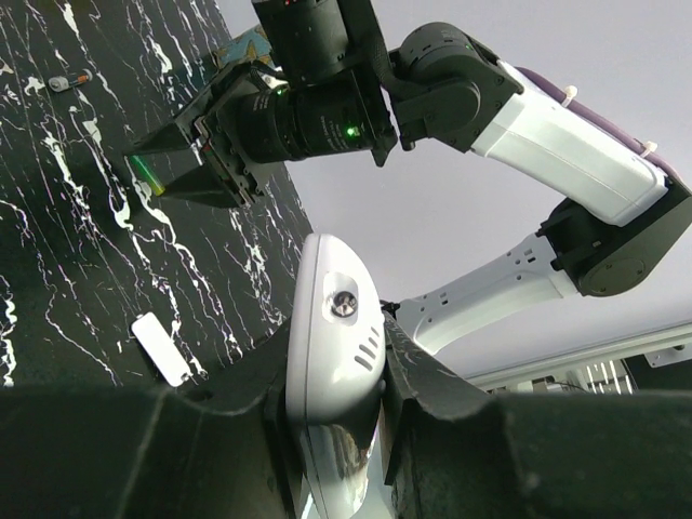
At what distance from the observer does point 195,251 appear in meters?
0.422

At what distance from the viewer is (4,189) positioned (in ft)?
0.849

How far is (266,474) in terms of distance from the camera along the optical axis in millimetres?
62

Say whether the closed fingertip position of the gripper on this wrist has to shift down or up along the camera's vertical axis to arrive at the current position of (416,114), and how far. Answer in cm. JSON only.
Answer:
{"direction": "up", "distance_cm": 11.7}

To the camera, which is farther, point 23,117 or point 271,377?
point 23,117

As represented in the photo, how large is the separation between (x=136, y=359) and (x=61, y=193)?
0.131 m

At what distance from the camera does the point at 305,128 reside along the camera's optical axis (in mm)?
304

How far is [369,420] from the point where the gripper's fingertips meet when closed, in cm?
6.5

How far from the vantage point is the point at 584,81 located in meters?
0.689

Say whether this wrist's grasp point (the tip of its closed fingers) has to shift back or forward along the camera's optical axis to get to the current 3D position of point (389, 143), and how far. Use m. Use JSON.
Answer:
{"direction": "forward", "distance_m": 0.157}

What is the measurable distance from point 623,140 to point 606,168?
47mm

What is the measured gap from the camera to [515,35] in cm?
69.0

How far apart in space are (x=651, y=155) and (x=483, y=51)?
0.629 feet

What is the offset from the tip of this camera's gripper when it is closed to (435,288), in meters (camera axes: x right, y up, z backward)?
(0.176, -0.030, -0.688)

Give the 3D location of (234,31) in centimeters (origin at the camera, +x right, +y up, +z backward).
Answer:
(-19.8, 40.4, -72.9)

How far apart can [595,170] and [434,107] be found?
158mm

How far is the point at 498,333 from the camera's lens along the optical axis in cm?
85.2

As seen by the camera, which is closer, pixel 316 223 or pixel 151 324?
pixel 151 324

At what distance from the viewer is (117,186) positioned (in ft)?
1.144

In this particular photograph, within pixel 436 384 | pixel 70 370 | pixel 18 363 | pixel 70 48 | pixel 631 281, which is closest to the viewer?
pixel 436 384

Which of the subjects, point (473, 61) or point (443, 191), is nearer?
point (473, 61)

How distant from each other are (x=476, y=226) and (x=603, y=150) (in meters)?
0.465

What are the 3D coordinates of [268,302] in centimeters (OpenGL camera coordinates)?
(-9.9, -4.9, -53.2)

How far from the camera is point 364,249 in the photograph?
840 mm

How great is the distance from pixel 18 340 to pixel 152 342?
0.099 metres

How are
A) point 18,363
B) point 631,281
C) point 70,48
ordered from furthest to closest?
point 631,281 → point 70,48 → point 18,363

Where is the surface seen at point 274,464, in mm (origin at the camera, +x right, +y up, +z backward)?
(-11, -29, -61)
